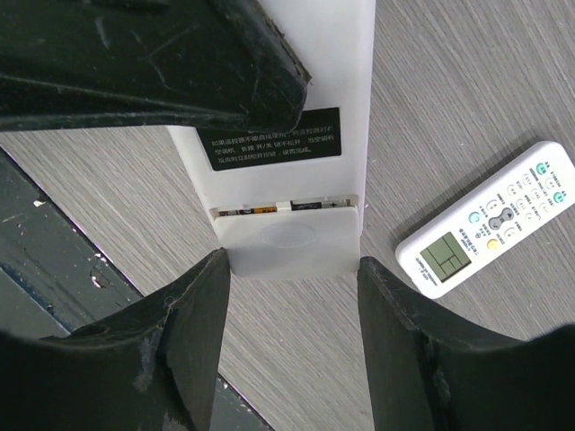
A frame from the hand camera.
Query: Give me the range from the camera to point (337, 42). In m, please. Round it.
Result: About 0.08 m.
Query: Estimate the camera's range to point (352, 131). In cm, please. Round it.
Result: About 10 cm.
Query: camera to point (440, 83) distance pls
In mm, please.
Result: About 255 mm.
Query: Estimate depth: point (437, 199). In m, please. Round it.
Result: About 0.28 m.
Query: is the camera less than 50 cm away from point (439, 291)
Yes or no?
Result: Yes.
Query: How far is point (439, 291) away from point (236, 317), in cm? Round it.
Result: About 15 cm.
